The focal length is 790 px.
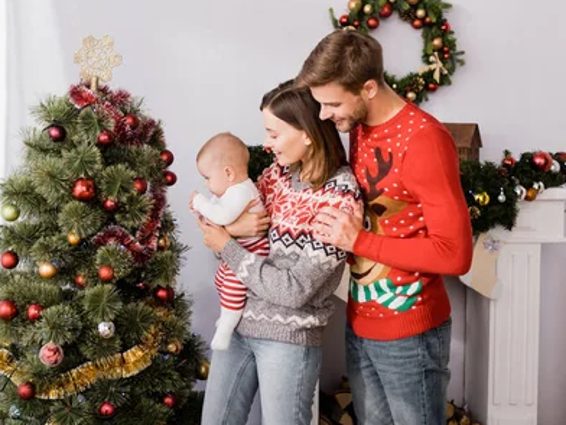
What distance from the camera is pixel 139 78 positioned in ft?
9.41

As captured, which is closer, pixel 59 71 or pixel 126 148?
pixel 126 148

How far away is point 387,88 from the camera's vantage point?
182 cm

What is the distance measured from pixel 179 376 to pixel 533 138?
5.70 ft

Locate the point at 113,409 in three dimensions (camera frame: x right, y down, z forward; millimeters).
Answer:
(-420, 487, 1959)

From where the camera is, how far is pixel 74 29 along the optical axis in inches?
110

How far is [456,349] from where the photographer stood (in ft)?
10.4

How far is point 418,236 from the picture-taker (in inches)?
70.6

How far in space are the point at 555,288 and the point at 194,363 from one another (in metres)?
1.60

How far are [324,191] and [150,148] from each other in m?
0.51

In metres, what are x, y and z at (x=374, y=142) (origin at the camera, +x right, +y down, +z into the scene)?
(0.21, -0.16, 1.81)

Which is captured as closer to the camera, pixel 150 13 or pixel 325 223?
pixel 325 223

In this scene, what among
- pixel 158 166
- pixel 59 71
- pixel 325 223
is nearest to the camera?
pixel 325 223

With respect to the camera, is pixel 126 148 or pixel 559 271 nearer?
pixel 126 148

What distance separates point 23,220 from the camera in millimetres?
1976

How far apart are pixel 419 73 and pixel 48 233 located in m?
1.60

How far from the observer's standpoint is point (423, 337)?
71.3 inches

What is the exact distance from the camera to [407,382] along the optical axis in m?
1.80

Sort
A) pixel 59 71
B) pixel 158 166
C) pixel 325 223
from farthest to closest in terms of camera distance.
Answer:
pixel 59 71 > pixel 158 166 > pixel 325 223

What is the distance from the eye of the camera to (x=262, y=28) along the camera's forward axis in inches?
116

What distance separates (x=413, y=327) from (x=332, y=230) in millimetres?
296

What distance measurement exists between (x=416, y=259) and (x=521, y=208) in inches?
50.2

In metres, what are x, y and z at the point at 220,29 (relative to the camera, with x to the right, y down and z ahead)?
(-0.23, -0.68, 2.92)
